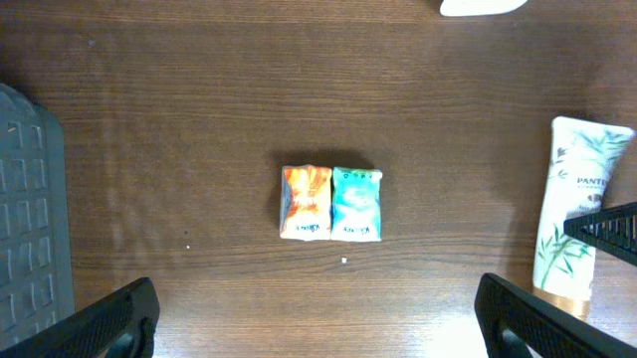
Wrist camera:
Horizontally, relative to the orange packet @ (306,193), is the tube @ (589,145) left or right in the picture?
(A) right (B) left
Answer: A
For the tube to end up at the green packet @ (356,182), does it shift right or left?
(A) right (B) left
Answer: B
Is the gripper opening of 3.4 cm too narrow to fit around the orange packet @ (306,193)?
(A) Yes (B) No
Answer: A
